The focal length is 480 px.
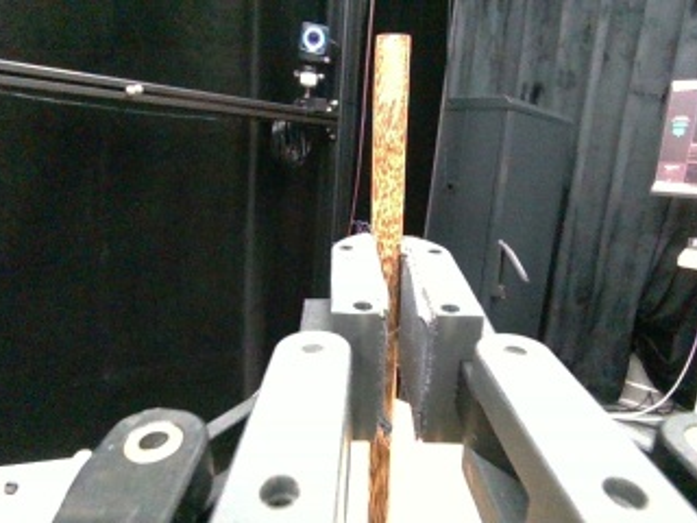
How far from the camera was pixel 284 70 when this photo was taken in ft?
4.340

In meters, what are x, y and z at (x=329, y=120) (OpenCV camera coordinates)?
(-0.054, -0.414, 1.394)

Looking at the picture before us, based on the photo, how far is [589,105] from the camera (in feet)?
6.059

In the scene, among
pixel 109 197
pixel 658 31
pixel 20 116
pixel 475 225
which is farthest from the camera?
pixel 658 31

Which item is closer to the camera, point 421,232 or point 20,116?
point 20,116

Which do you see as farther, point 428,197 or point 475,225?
point 475,225

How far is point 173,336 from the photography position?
4.205ft

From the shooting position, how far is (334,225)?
1.497 meters

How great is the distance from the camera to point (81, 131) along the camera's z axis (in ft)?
3.315

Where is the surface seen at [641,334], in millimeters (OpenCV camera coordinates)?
(1157, 288, 1860)

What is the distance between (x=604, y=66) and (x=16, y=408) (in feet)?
7.077

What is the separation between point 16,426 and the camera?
1.038 m

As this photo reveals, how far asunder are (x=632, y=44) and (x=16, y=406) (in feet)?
7.264

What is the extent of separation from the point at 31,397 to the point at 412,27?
133.3 centimetres

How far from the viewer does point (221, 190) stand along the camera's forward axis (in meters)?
1.298

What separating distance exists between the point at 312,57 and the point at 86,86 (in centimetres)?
61.1

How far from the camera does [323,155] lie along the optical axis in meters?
1.478
